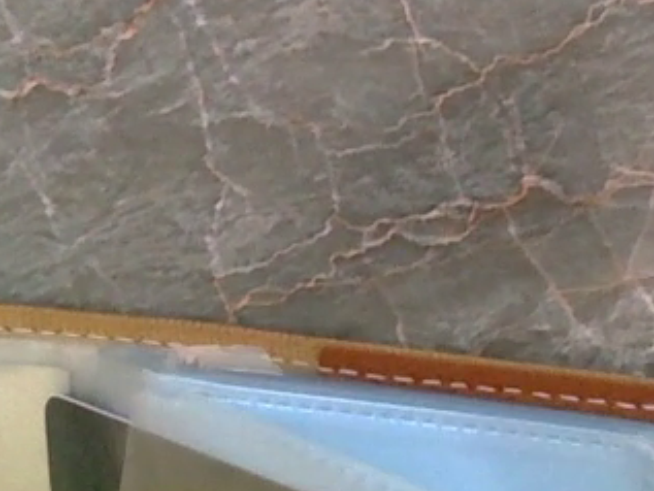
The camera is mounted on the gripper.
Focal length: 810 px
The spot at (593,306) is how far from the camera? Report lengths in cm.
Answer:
9.0 centimeters
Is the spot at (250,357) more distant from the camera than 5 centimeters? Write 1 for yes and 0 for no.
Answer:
1
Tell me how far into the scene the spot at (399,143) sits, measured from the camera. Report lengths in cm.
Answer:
9.2 centimeters
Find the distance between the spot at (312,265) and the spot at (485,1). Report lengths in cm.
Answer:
3.6 centimeters
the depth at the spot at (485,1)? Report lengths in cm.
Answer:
8.9 centimeters
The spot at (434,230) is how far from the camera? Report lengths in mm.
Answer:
92 millimeters
